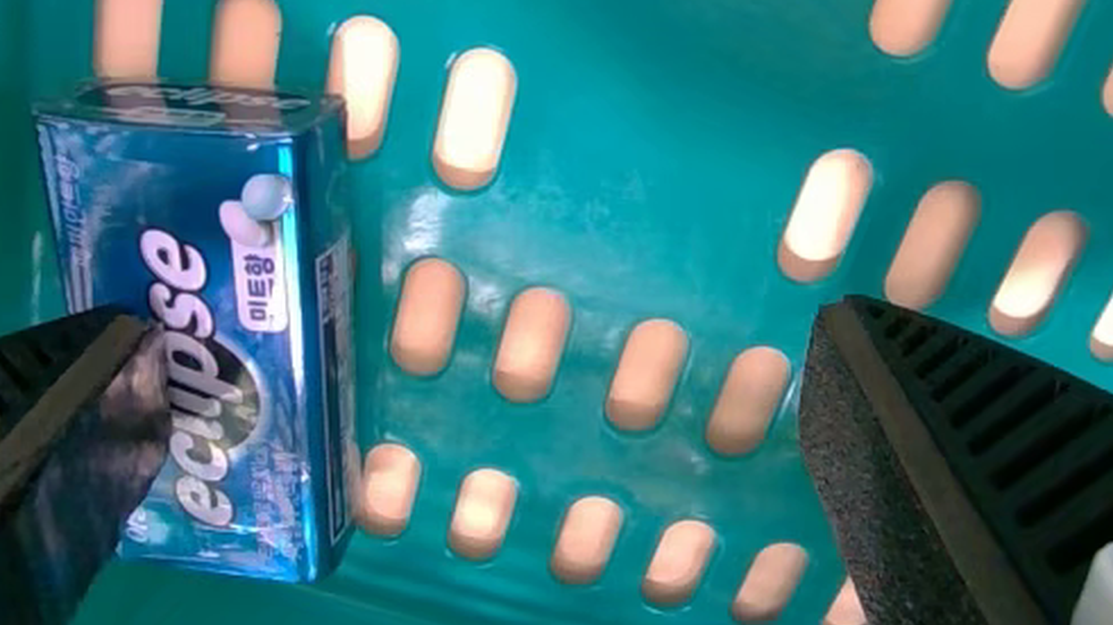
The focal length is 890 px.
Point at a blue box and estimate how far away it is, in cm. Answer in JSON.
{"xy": [196, 200], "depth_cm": 11.9}
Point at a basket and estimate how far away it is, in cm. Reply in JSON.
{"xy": [719, 26], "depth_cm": 12.6}
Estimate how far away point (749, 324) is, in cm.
14.4
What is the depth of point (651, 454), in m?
0.155
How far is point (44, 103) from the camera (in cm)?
12.3
